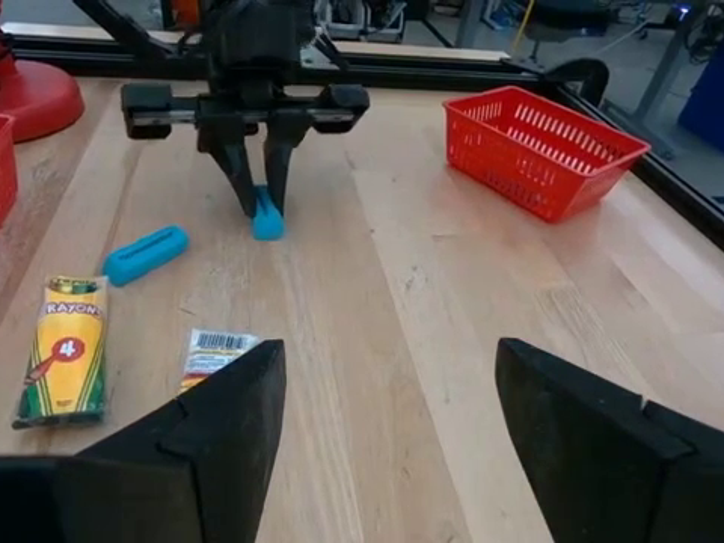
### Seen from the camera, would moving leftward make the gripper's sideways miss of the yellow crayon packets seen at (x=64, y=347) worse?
No

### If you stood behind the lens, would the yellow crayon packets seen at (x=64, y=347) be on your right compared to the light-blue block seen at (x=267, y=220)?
No

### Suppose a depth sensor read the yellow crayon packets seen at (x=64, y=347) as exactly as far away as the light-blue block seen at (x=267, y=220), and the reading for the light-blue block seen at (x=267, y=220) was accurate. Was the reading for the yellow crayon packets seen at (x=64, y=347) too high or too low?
Too high

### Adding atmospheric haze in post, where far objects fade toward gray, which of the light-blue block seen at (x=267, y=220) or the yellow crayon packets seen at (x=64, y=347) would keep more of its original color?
The yellow crayon packets

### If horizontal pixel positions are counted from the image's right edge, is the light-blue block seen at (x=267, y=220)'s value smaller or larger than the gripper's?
Larger

